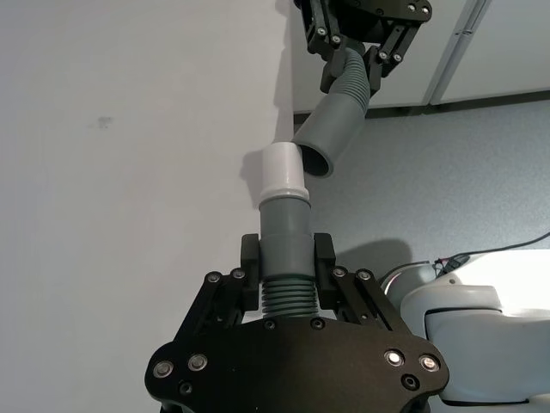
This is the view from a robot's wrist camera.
> Need depth of pixel column 23, row 13 from the camera. Report lengths in cm. Digits only.
37.7
> If I drew a straight line from pixel column 445, row 118 to pixel column 180, row 60, how long would it be? Report lengths in cm. Digits only.
118.9
> Depth reading at pixel column 488, row 207? Report lengths in cm. Digits only.
110.1
> Between pixel column 531, row 229 and pixel column 23, row 13, what's the distance? Report lengths in cm. Digits only.
133.2
> Who's closer to the camera, pixel column 445, row 118 or pixel column 119, row 195?
pixel column 119, row 195
> Say how far pixel column 119, row 195 is from pixel column 488, row 207. Report lengths in cm. Digits only.
116.9
> Please report the distance between the lens and pixel column 531, row 229. Report lengths in cm. Digits only.
106.8
> Please report how much more distance separates the camera from pixel column 180, row 60 than from pixel column 28, row 268. Report lengths in cm. Digits only.
8.9
